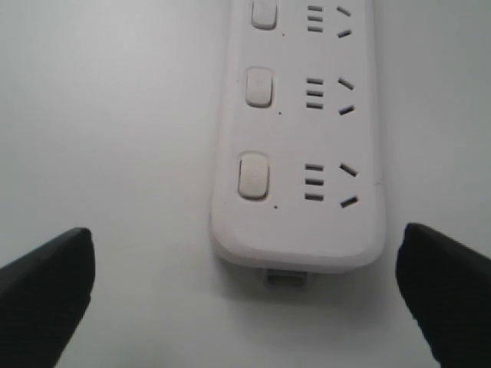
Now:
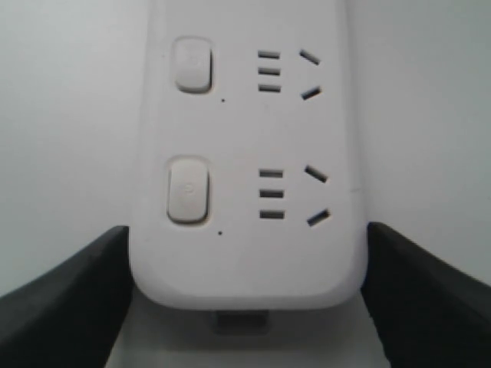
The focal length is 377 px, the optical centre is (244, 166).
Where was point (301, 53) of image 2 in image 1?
[339, 80]
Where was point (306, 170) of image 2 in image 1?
[341, 167]
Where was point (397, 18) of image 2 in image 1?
[419, 55]
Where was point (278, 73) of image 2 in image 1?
[322, 95]
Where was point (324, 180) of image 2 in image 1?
[354, 175]
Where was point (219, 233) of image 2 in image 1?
[275, 207]
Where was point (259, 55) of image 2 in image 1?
[307, 81]
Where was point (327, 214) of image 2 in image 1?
[356, 199]
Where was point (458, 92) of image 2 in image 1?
[470, 116]
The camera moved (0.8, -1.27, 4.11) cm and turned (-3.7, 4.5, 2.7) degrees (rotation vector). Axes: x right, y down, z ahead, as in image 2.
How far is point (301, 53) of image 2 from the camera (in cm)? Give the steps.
Match in image 1: (339, 80)
Lens distortion: small
Corrected for the turn = (339, 80) rotated by (3.7, -4.5, -2.7) degrees = (305, 52)
Parallax in x = 305 - 301 = 4 px, too small to triangulate
Depth by eye ≈ 12.9 cm
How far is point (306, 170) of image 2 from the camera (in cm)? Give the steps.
Match in image 1: (341, 167)
Lens distortion: small
Corrected for the turn = (341, 167) rotated by (3.7, -4.5, -2.7) degrees = (310, 139)
Parallax in y = 139 - 170 = -31 px
Pixels from centre = 139 - 166 = -27 px
Depth = (focal length × move down - pixels from centre × move ahead) / parallax = (377 × (-1.27) - (-27) × 4.11) / (-31) = (-478.79 - (-110.97)) / (-31) = -367.82 / (-31) = 11.9 cm
